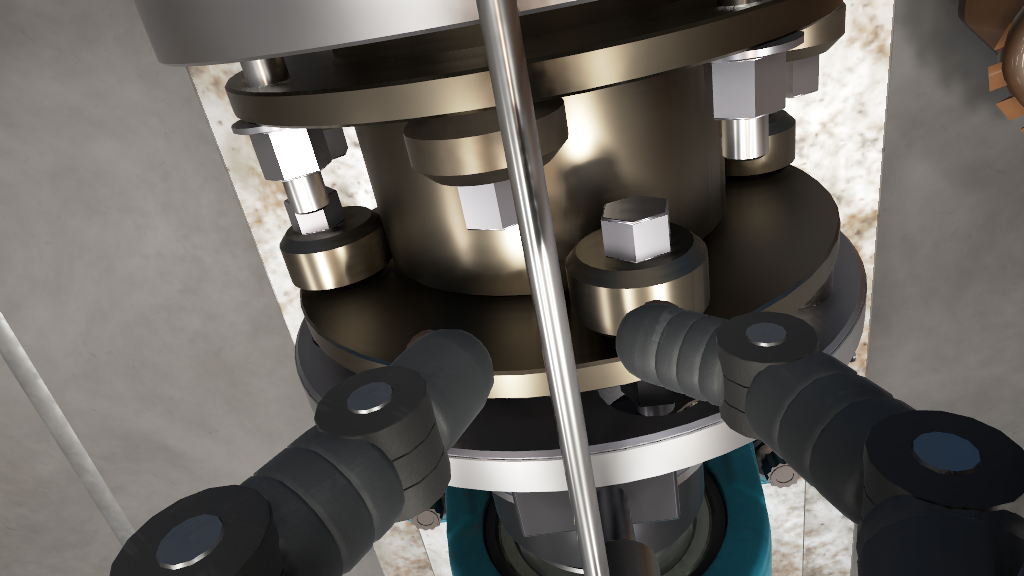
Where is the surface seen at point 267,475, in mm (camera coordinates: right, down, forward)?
(-37, 28, 100)

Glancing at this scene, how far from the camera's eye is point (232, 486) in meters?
0.098

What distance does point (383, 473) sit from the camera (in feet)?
0.340

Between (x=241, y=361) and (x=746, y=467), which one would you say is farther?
(x=241, y=361)

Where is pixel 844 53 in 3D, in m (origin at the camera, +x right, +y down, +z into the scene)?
(0.270, -0.190, 0.540)

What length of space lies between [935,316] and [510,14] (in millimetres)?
1614

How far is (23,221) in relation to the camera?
4.521 ft

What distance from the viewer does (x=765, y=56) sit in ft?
0.606

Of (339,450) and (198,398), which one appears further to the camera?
(198,398)

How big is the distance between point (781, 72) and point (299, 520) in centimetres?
17.6

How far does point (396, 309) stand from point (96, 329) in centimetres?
152.0

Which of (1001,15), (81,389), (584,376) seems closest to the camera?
(584,376)

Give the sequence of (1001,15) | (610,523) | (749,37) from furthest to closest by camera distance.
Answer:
(1001,15), (610,523), (749,37)

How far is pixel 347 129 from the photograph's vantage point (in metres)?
0.575

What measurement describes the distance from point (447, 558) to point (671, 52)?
1.614ft

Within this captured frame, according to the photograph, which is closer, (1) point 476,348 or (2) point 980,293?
(1) point 476,348

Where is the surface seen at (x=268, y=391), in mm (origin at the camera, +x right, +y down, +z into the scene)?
(-574, 244, 1570)

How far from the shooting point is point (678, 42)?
0.568ft

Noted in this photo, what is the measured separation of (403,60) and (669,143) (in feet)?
0.313

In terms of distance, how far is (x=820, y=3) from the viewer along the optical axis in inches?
7.83

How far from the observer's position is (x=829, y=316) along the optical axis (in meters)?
0.252

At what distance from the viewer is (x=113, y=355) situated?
1.529 meters

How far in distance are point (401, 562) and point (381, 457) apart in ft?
2.597
